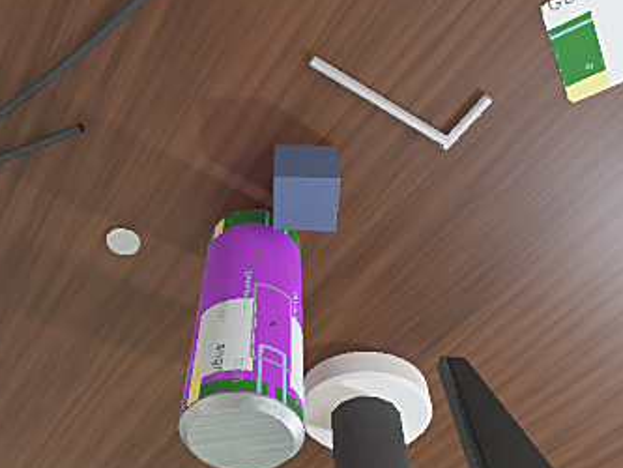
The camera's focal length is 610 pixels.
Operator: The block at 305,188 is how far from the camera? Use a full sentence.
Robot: The depth of the block at 305,188 is 30.2 cm.
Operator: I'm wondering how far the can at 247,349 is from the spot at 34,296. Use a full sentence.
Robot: The can at 247,349 lies at a distance from the spot at 34,296 of about 19.7 cm.
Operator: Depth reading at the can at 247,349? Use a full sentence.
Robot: The can at 247,349 is at a depth of 26.1 cm.
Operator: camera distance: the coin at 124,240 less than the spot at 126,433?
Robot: Yes
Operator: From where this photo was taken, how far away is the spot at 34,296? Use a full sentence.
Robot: In camera coordinates, the spot at 34,296 has a depth of 38.4 cm.
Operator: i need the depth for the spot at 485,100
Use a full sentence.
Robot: The spot at 485,100 lies at roughly 30.8 cm from the camera.
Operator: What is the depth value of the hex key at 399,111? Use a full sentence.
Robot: The depth of the hex key at 399,111 is 31.0 cm.
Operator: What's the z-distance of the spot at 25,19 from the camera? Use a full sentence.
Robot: Looking through the camera, the spot at 25,19 is about 27.6 cm away.
